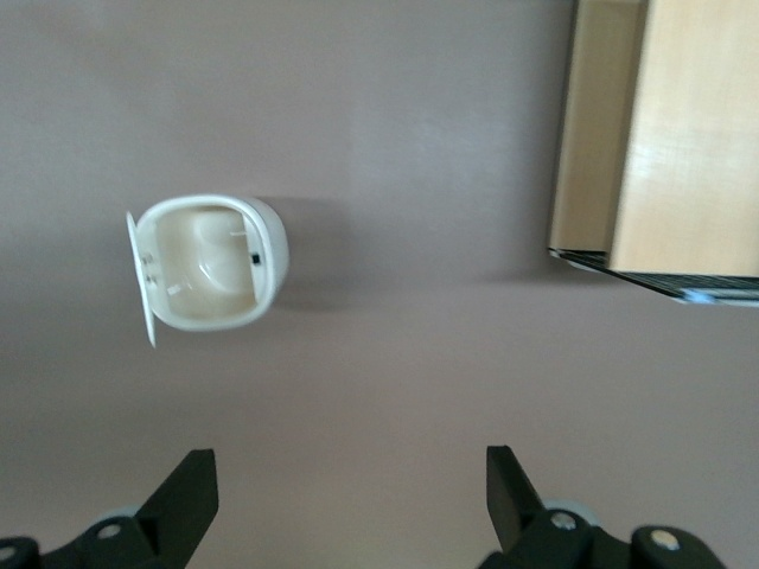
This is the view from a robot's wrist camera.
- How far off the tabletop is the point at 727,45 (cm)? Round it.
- Around 16 cm
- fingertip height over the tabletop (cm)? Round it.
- Around 44 cm
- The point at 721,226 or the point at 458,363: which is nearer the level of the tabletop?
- The point at 458,363
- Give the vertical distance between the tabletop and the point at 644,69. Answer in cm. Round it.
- Around 16 cm
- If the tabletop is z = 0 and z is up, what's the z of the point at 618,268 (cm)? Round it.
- Around 16 cm
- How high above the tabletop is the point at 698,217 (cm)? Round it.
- Around 16 cm
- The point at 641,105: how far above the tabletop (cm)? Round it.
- Around 16 cm
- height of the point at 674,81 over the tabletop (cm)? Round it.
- Around 16 cm
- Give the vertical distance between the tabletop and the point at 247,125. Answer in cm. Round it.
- Around 0 cm
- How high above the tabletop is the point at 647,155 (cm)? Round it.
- Around 16 cm
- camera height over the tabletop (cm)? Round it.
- Around 58 cm
